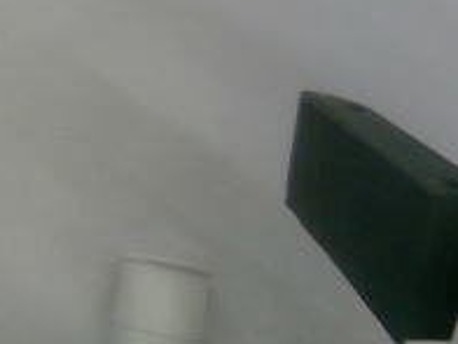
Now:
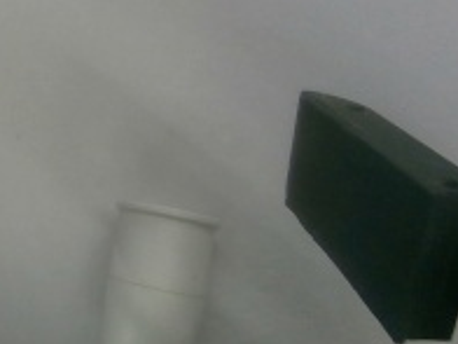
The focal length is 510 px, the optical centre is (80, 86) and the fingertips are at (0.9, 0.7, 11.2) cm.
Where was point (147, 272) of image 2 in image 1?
[146, 318]
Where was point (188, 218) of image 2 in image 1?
[184, 267]
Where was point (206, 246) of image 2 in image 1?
[203, 293]
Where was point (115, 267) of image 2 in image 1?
[117, 315]
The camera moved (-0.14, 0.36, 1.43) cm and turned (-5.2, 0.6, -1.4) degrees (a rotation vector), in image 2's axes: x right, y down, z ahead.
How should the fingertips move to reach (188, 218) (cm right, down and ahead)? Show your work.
Match in image 1: (184, 267)
Lens distortion: small
With the camera's turn undone = (184, 267) rotated by (5.2, -0.6, 1.4) degrees = (172, 218)
Parallax in x = 172 - 188 = -16 px
Pixels from centre = 172 - 80 = 92 px
Depth = (focal length × move right - pixels from centre × move ahead) / parallax = (510 × (-0.14) - 92 × 1.43) / (-16) = (-71.4 - 131.56) / (-16) = -202.96 / (-16) = 12.7 cm
Right of the camera = (x - centre x) × depth / focal length = (188 - 80) × 12.7 / 510 = 2.7 cm
Down from the camera = (y - centre y) × depth / focal length = (218 - 86) × 12.7 / 510 = 3.3 cm
From the fingertips = (right, down, depth) - fingertips = (2.7, 3.3, 12.7) - (0.9, 0.7, 11.2) = (1.8, 2.6, 1.5) cm
Between the fingers? no
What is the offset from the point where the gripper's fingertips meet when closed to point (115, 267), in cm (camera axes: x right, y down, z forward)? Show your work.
Match in image 1: (117, 315)
Lens distortion: small
With the camera's turn undone = (117, 315) rotated by (5.2, -0.6, 1.4) degrees = (106, 262)
Parallax in x = 106 - 115 = -9 px, too small to triangulate
Estimated depth ≈ 12.3 cm
Right of the camera = (x - centre x) × depth / focal length = (115 - 80) × 12.3 / 510 = 0.8 cm
Down from the camera = (y - centre y) × depth / focal length = (267 - 86) × 12.3 / 510 = 4.4 cm
From the fingertips = (right, down, depth) - fingertips = (0.8, 4.4, 12.3) - (0.9, 0.7, 11.2) = (-0.1, 3.7, 1.1) cm
Between the fingers? no
